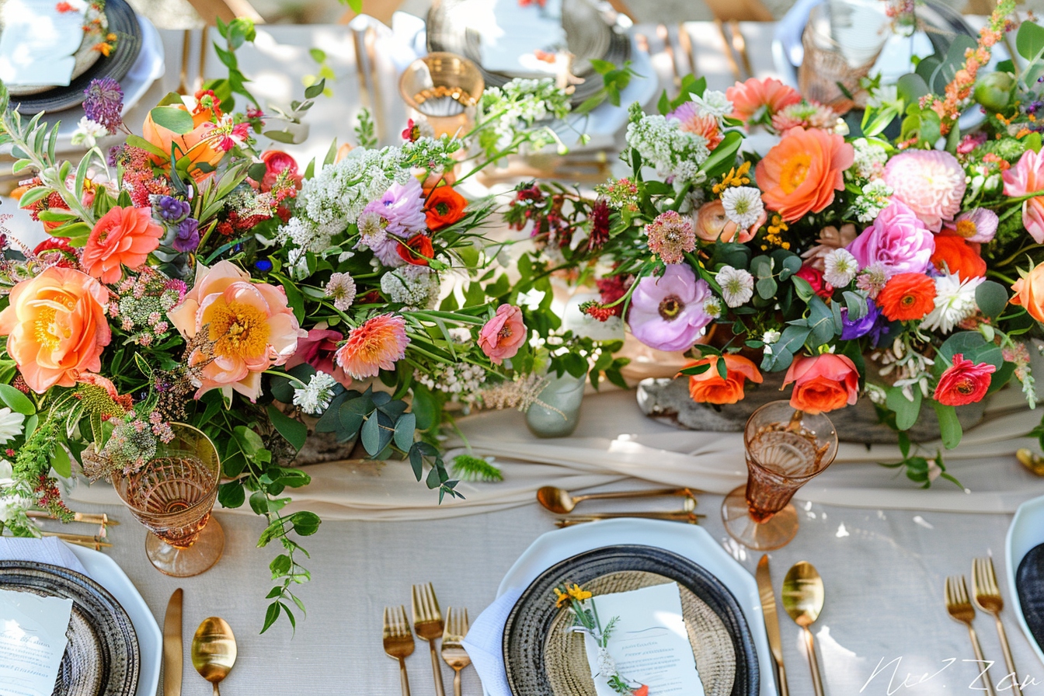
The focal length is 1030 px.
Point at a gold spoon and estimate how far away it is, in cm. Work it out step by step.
Pixel: (568, 501)
Opposite edges: (537, 499), (695, 491)
Size in the image = sqrt((695 - 537)^2 + (499 - 491)^2) = 158 px
Real size ≈ 16.0 cm
Depth = focal length * real size / size in the image = 1030 * 16.0 / 158 = 104.3 cm
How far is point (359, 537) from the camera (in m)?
1.016
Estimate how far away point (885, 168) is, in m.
0.943
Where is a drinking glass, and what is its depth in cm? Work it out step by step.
Pixel: (178, 503)
Opposite edges: (175, 424), (181, 576)
Size in the image = sqrt((181 - 175)^2 + (576 - 424)^2) = 152 px
Real size ≈ 13.4 cm
Depth = focal length * real size / size in the image = 1030 * 13.4 / 152 = 90.8 cm
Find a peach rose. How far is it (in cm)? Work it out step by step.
Pixel: (236, 328)
Opposite edges: (205, 266), (260, 392)
Size in the image = sqrt((260 - 205)^2 + (392 - 266)^2) = 137 px
Real size ≈ 10.6 cm
Depth = focal length * real size / size in the image = 1030 * 10.6 / 137 = 79.7 cm
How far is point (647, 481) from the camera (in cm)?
106.6
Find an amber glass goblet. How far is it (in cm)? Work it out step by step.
Pixel: (777, 473)
Opposite edges: (746, 546), (803, 411)
Size in the image = sqrt((803 - 746)^2 + (546 - 411)^2) = 147 px
Real size ≈ 14.3 cm
Depth = focal length * real size / size in the image = 1030 * 14.3 / 147 = 100.2 cm
